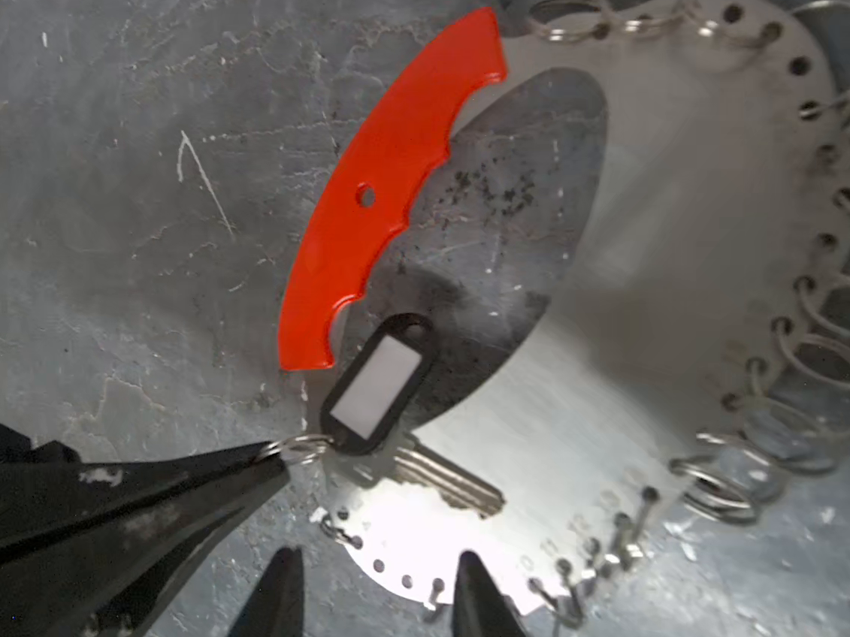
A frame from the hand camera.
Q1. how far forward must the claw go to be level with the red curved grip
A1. 10.5 cm

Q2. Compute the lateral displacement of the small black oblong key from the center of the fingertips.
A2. Left 0.5 cm

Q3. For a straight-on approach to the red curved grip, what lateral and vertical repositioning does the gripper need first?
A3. Right 0.3 cm, up 4.9 cm

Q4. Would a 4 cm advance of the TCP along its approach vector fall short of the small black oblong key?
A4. Yes

